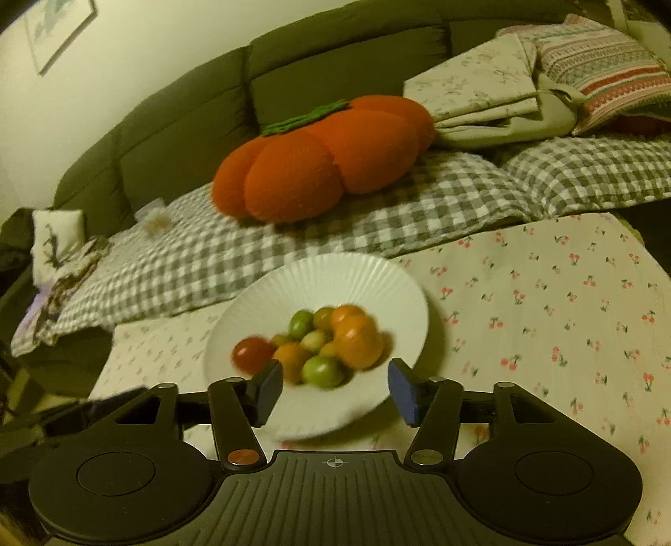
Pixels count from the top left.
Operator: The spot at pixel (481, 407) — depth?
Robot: 8.1 cm.
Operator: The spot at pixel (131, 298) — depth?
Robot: 46.5 cm.
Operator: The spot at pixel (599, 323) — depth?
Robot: 20.2 cm.
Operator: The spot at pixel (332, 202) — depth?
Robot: 37.3 cm.
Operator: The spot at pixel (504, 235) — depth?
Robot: 31.0 cm.
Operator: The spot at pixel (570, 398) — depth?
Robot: 17.4 cm.
